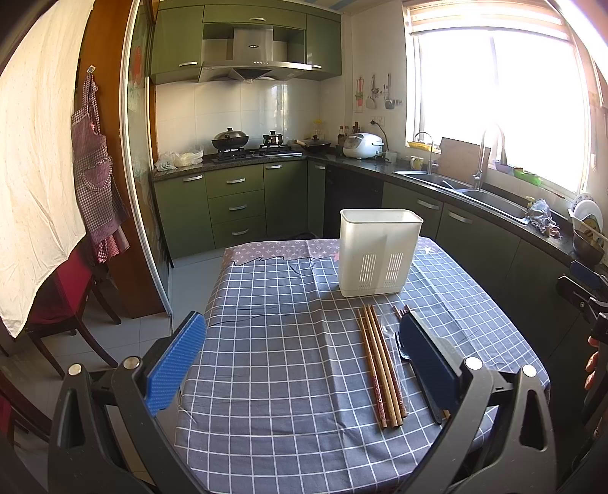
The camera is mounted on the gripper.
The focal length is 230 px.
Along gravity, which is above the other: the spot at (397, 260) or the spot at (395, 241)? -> It's the spot at (395, 241).
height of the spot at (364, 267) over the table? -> Its height is 72 mm.
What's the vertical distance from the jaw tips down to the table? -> The drop is 202 mm.
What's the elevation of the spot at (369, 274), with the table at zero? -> It's 55 mm up.
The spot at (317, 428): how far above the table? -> It's 0 mm up.
